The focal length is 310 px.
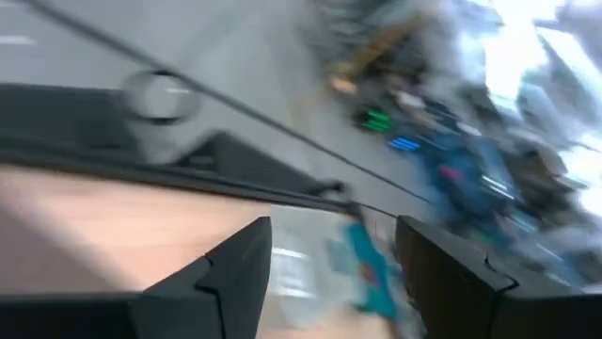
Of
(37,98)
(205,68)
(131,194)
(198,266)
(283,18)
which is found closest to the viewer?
(198,266)

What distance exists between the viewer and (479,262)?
68 mm

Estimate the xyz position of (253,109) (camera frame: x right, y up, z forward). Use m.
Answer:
(-0.392, 0.494, 2.392)

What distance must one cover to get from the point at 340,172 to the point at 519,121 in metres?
1.959

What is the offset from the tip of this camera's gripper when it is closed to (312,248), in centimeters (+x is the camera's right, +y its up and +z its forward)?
(0.6, -10.7, 40.2)

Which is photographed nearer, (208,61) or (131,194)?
(131,194)

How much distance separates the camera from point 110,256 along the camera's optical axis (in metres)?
0.264

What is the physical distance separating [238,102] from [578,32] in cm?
317.8

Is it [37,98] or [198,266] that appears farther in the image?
[37,98]

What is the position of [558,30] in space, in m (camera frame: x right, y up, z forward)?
(2.438, 1.358, 2.885)

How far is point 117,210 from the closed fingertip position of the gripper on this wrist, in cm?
25.8

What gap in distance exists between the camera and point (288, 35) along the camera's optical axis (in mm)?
3931

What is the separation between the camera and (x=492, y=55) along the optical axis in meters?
3.249

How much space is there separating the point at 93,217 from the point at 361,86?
13.832 ft

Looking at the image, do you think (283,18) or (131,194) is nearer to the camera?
(131,194)

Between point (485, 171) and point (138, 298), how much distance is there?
397.2 cm

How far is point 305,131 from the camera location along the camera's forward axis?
3050 millimetres

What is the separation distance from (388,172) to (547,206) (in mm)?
3467

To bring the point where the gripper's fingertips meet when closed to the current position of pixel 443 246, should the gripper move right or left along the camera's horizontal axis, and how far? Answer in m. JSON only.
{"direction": "right", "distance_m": 0.026}

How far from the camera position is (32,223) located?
0.228 metres

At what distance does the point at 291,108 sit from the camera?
3.004 m

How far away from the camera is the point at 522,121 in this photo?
3.172 meters

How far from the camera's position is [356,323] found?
582 mm

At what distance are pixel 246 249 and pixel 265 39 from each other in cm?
348.8

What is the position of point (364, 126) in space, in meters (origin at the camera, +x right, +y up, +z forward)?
(0.883, 0.665, 4.411)

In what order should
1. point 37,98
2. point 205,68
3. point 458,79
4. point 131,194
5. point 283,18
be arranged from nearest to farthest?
1. point 131,194
2. point 37,98
3. point 205,68
4. point 458,79
5. point 283,18

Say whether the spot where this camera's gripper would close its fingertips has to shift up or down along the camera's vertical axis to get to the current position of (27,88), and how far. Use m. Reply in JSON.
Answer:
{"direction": "up", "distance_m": 0.185}
